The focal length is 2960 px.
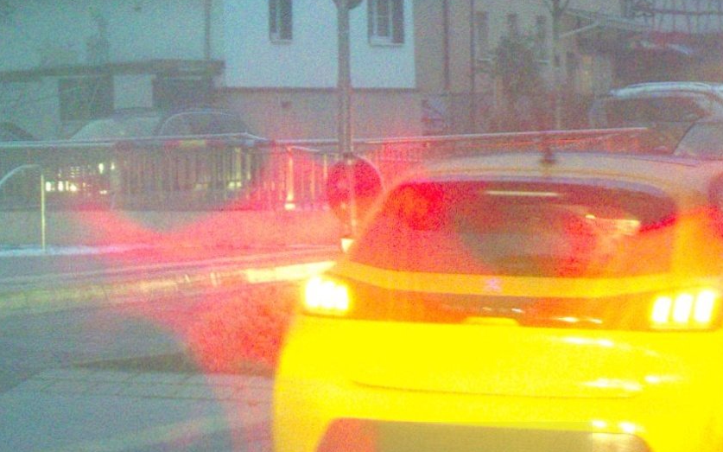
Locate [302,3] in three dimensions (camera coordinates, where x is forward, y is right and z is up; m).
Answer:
(60.07, -1.19, 4.48)

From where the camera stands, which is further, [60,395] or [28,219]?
[28,219]

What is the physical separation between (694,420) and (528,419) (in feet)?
1.75

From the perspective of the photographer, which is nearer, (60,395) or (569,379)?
(569,379)

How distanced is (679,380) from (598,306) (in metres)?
0.35

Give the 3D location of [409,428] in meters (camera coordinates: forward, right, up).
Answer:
(9.66, 0.16, -0.65)

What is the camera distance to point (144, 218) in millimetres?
29711

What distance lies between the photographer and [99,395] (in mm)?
15975

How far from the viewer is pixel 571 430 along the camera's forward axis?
9.56 meters

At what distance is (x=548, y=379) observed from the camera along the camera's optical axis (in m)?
9.62

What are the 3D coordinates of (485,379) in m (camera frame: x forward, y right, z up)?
(9.68, 0.41, -0.50)

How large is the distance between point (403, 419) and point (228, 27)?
4851 centimetres

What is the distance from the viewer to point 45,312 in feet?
72.8

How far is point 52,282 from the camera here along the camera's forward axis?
74.5ft

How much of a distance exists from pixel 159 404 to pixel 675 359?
6.40 metres

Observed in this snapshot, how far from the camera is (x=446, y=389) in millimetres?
9698

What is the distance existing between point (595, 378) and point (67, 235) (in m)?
19.0

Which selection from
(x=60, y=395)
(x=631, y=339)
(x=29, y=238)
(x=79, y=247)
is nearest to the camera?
(x=631, y=339)

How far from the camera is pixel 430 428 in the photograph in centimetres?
967

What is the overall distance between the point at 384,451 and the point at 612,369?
0.79 m

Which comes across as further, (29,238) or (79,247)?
(29,238)

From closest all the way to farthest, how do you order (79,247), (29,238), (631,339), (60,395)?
(631,339) < (60,395) < (79,247) < (29,238)

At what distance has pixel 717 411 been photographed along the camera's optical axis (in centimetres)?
957
